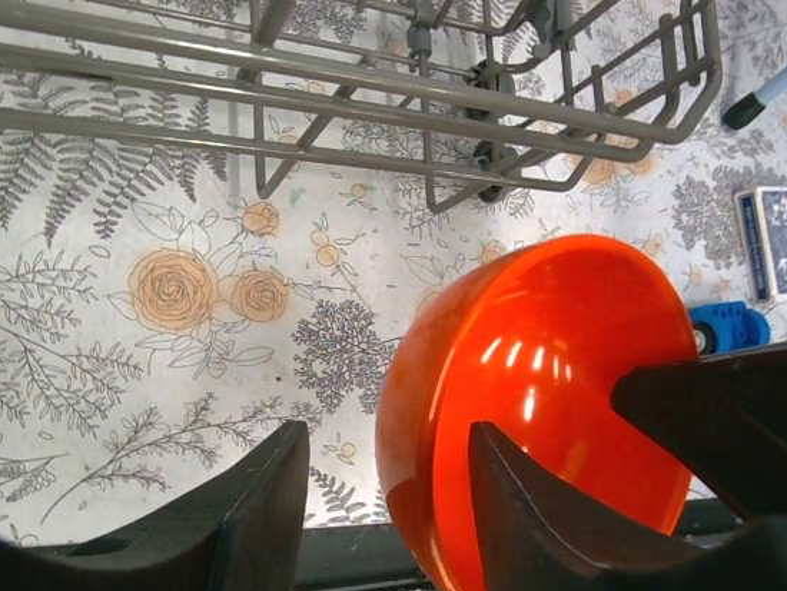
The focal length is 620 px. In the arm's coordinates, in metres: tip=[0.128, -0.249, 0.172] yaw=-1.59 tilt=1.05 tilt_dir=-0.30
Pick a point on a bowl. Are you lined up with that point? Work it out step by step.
Bowl: pixel (517, 351)
Going straight down, the gripper lands at: (391, 427)
Gap right in the image: about 0.059 m
Gap up in the image: about 0.025 m
Image right, in the arm's axes = (cos(yaw), sin(yaw)) = (cos(-1.59), sin(-1.59)) = (-0.019, -1.000)
Image up, in the arm's axes = (-sin(yaw), cos(yaw)) = (1.000, -0.019)
Move = gap right * image right + gap up * image up = 0.059 * (-0.019, -1.000) + 0.025 * (1.000, -0.019) = (0.024, -0.059) m
Target = tip + move = (0.128, -0.249) + (0.024, -0.059) = (0.152, -0.308) m
Distance to move = sqrt(0.024^2 + (-0.059)^2) = 0.064 m
Lined up (within 0.02 m)? 0.064 >= 0.02, so no
